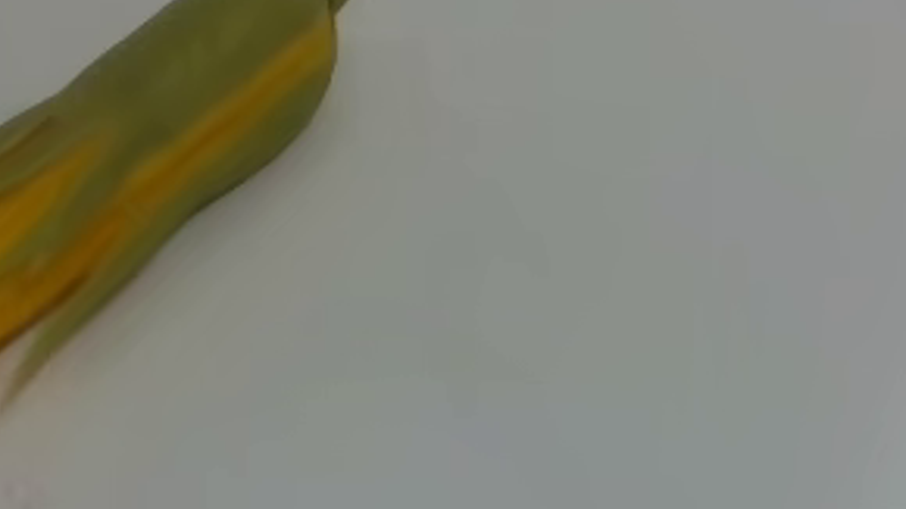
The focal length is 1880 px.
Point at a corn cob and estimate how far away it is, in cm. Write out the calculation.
Pixel: (57, 207)
Endpoints: (23, 112), (130, 277)
Size in the image = √((130 - 23)² + (277 - 112)²) = 197 px
True size ≈ 5.0 cm
Distance from the camera = focal length × true size / size in the image = 1880 × 5.0 / 197 = 47.7 cm
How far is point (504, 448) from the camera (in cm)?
48.2
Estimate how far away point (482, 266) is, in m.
0.523
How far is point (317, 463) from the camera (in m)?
0.478
